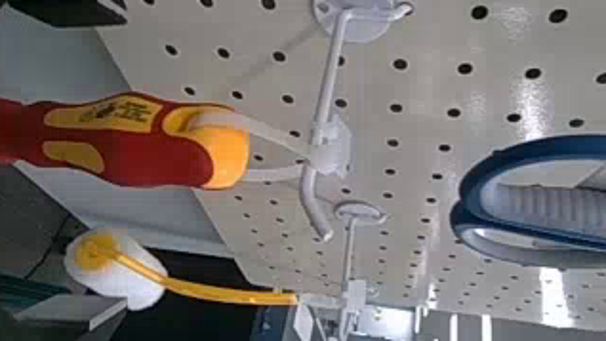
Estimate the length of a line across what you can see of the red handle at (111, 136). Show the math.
True span ≈ 2.7 cm
Edge pixels: (109, 181), (113, 95)
Span in the image = √((113 - 109)² + (181 - 95)²) = 86 px
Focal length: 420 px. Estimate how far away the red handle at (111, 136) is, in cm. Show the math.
Distance = focal length × true span / span in the image = 420 × 2.7 / 86 = 13.2 cm
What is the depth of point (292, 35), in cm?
18.7
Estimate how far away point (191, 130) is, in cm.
11.9
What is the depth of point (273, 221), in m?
0.351
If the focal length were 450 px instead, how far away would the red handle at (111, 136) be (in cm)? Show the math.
Distance = focal length × true span / span in the image = 450 × 2.7 / 86 = 14.1 cm
